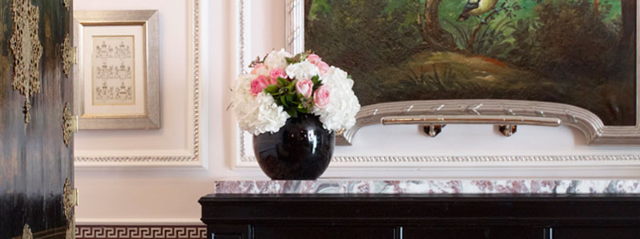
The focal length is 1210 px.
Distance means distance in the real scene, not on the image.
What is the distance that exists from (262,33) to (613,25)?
152 centimetres

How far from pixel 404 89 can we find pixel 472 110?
30cm

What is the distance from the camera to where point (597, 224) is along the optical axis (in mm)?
4465

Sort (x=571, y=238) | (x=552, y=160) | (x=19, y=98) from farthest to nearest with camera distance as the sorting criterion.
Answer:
(x=552, y=160) → (x=571, y=238) → (x=19, y=98)

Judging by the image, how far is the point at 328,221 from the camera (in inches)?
177

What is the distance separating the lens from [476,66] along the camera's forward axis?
5254 millimetres

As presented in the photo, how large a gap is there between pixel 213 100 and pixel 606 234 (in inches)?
72.1

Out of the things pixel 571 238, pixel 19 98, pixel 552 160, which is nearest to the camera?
pixel 19 98

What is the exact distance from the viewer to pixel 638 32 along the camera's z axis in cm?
525

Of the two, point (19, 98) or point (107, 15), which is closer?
point (19, 98)

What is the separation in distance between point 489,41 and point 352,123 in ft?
2.74

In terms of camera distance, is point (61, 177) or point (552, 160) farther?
point (552, 160)

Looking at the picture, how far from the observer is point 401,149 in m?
5.32

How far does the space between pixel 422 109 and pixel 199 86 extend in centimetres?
98

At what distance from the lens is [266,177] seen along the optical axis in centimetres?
531

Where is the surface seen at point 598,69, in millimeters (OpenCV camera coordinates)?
(1188, -214, 5239)

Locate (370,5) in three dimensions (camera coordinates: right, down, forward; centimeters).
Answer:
(22, -50, 527)

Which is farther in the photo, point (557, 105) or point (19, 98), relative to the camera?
point (557, 105)

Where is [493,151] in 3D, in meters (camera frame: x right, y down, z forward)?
(0.75, 0.14, 5.29)

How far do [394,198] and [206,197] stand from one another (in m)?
0.69

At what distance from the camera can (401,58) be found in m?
5.26

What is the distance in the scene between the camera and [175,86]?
535 centimetres

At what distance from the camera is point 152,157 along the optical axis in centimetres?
534
